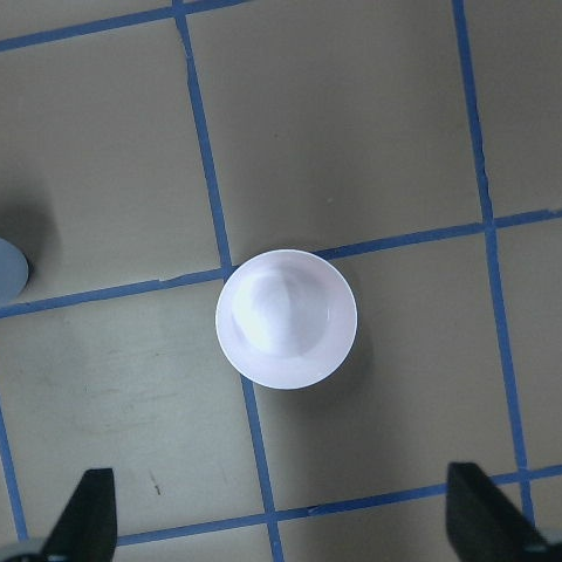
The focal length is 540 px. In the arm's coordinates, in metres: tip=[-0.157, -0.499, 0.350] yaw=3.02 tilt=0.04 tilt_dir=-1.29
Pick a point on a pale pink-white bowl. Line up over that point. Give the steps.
Pale pink-white bowl: pixel (287, 316)
Going straight down, the gripper lands at: (257, 316)
Gap right in the image ≈ 0.028 m
Gap up in the image ≈ -0.001 m
Image right, in the arm's axes = (cos(yaw), sin(yaw)) = (cos(3.02), sin(3.02)) = (-0.993, 0.121)
Image up, in the arm's axes = (-sin(yaw), cos(yaw)) = (-0.121, -0.993)
Move = gap right × image right + gap up × image up = 0.028 × (-0.993, 0.121) + (-0.001) × (-0.121, -0.993) = (-0.028, 0.004) m
Target = tip + move = (-0.157, -0.499) + (-0.028, 0.004) = (-0.185, -0.495) m
Distance to move = √((-0.028)² + 0.004²) = 0.028 m
Lined up to begin with (within 0.02 m)? 0.028 ≥ 0.02, so no
